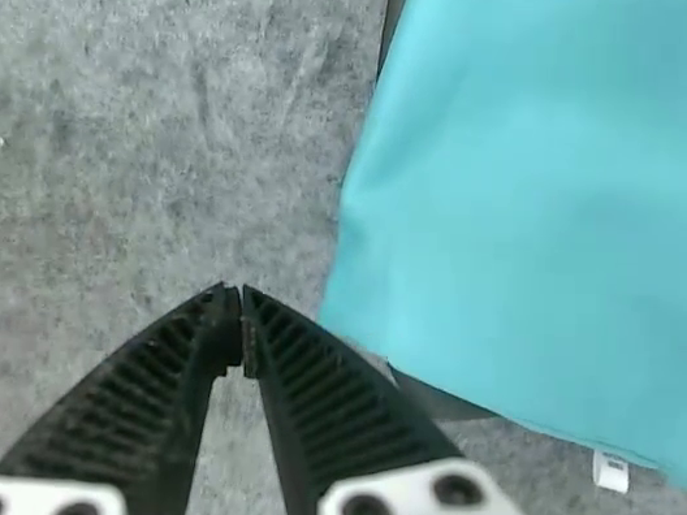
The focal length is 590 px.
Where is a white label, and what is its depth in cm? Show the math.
Location: (612, 472)
Endpoints: (593, 467), (628, 477)
Size in the image = √((628 − 593)² + (477 − 467)²) = 36 px
Real size ≈ 1.2 cm
Distance from the camera = focal length × real size / size in the image = 590 × 1.2 / 36 = 19.7 cm
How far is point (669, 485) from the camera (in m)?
0.222
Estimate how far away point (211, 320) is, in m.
0.119
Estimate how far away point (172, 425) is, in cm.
9.2
